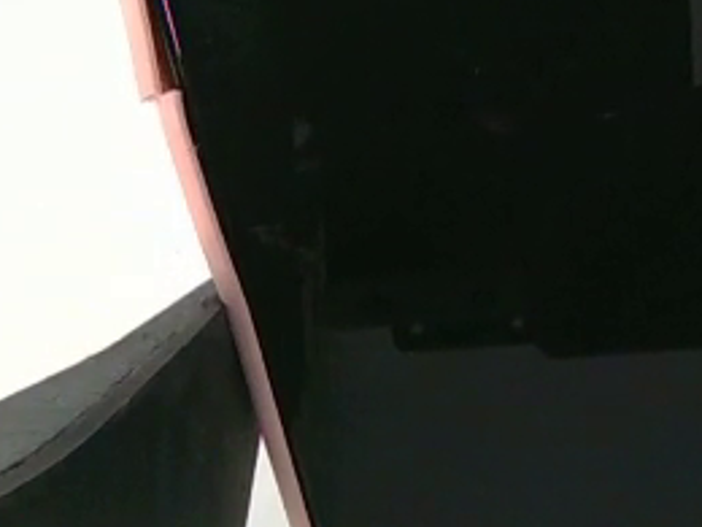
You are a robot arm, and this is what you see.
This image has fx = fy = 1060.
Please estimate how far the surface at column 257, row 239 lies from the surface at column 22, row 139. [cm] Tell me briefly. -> About 15.0 cm apart.
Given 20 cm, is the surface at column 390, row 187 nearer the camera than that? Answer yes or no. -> yes
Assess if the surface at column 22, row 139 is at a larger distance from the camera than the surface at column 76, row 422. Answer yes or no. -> yes
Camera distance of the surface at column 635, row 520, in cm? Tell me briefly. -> Roughly 14.1 cm from the viewpoint.
